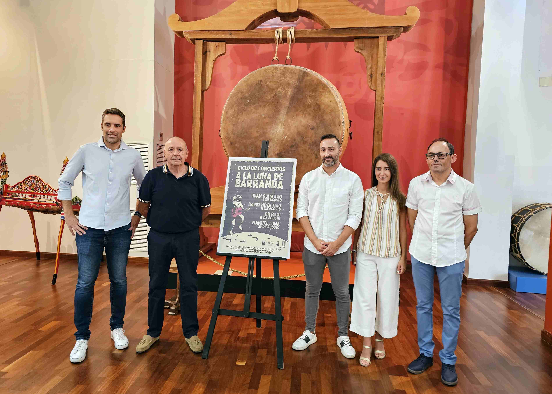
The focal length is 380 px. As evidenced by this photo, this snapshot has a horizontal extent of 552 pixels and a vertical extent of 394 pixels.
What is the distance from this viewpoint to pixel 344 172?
2.47 meters

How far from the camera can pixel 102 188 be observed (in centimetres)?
233

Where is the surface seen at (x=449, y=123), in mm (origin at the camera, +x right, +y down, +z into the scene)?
(2082, -885, 4578)

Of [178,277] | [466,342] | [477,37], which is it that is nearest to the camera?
[466,342]

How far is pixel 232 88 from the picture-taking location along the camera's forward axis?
4.92m

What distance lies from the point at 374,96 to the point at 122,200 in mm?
3241

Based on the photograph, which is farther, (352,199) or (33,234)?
(33,234)

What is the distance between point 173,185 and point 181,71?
3187mm

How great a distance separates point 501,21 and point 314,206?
3238mm

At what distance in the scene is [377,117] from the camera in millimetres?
3127

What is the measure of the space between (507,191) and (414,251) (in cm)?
247

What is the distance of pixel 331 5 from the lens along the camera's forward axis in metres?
3.09

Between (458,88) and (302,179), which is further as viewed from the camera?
(458,88)

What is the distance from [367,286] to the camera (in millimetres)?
2348

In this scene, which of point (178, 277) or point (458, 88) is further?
point (458, 88)

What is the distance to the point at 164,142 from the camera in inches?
192

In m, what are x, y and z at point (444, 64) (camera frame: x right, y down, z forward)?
(2.01, -1.57, 4.54)

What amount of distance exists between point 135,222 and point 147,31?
299cm

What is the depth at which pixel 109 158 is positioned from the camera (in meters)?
2.37

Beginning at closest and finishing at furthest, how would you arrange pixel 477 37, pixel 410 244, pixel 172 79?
pixel 410 244
pixel 477 37
pixel 172 79

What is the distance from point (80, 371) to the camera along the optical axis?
85.8 inches

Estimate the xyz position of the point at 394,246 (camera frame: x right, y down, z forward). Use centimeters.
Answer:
(71, 30, 229)

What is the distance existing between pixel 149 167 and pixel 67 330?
2274 millimetres
